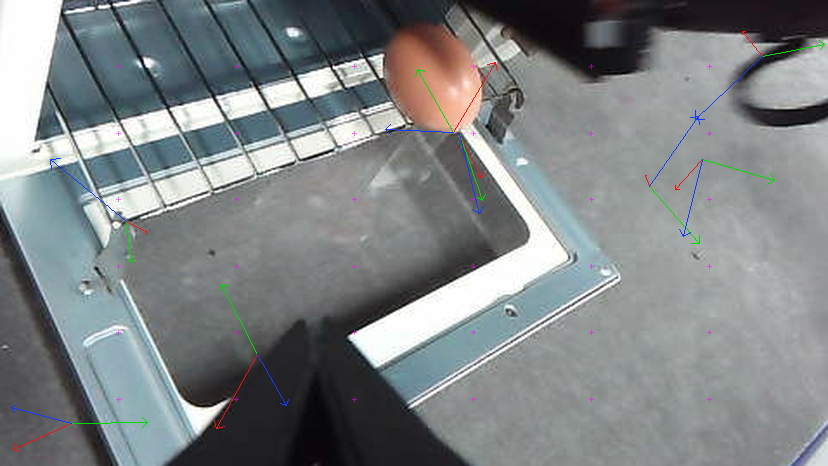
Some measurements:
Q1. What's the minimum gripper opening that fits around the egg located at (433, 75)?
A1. about 0.050 meters

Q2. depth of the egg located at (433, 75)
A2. about 0.385 meters

